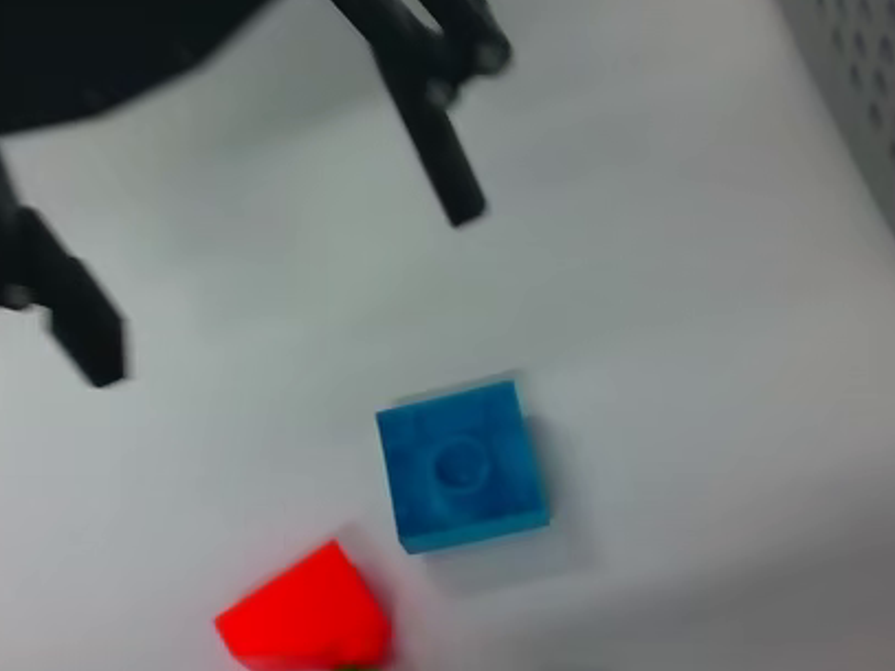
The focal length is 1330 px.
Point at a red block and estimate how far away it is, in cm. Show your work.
Pixel: (313, 619)
Edges: (253, 669), (368, 592)
Size in pixels = √((368 − 253)² + (669 − 592)²) = 138 px
Physical size ≈ 3.0 cm
Distance = focal length × physical size ÷ size in pixels = 1330 × 3.0 ÷ 138 = 28.9 cm
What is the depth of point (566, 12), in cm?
34.2
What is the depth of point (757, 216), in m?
0.301
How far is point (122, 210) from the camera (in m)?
0.354
